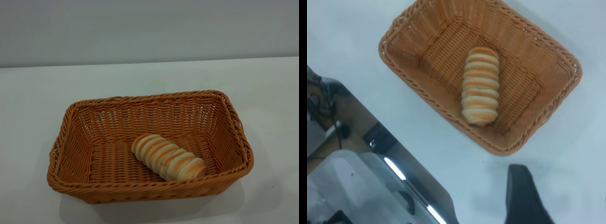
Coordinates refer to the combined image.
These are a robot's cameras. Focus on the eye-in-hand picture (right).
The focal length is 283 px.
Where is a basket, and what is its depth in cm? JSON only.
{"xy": [526, 60], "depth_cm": 51.0}
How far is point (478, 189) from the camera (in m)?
0.51
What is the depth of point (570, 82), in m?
0.44
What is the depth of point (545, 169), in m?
0.50
